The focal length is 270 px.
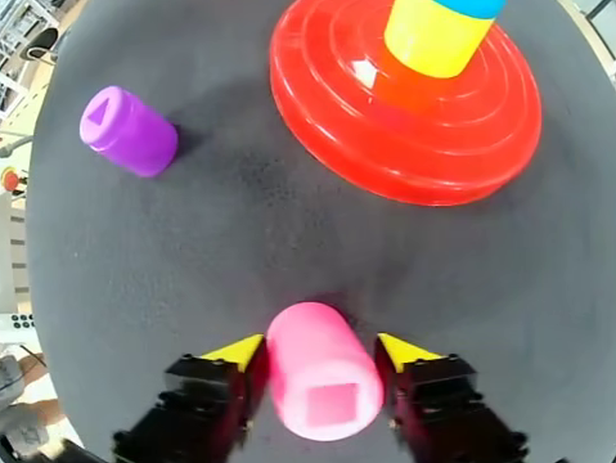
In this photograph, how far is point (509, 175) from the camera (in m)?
0.11

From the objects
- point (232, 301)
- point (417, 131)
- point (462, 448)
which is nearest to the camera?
point (462, 448)

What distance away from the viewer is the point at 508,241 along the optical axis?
125 mm

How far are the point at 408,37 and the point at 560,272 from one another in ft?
0.56

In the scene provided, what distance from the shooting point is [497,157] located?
0.348ft

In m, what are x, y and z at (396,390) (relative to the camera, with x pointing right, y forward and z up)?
(0.026, 0.068, -0.047)

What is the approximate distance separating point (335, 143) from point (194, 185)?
7.9cm

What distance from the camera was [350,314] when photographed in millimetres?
128

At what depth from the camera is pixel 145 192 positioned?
14.1cm

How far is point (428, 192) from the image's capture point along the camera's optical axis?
0.11 meters

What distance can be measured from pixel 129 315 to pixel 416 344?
167mm

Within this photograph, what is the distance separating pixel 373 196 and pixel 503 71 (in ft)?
0.38

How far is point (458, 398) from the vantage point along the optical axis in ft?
0.18

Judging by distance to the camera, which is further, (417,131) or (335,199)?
(335,199)

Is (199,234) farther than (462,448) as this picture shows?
Yes

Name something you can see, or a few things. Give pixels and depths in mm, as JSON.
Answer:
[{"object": "purple cylinder", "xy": [129, 133], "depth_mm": 103}, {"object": "pink cylinder", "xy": [322, 376], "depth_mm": 70}]

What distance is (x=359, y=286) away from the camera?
5.06 inches

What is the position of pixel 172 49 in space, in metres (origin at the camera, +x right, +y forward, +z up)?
(-0.104, 0.151, 0.136)
